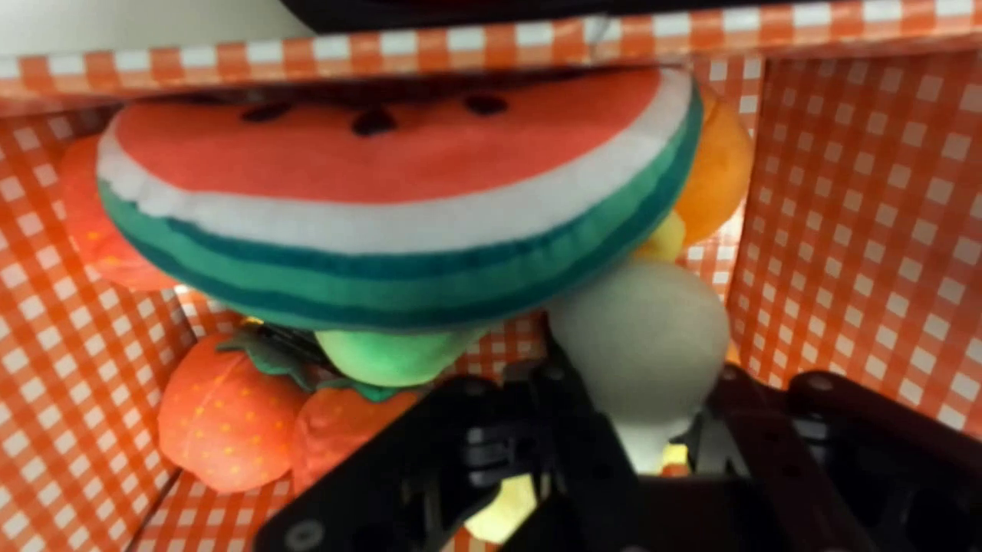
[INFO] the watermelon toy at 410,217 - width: 0.04 m
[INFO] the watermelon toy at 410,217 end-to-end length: 0.11 m
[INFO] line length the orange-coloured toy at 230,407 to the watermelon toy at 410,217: 0.13 m
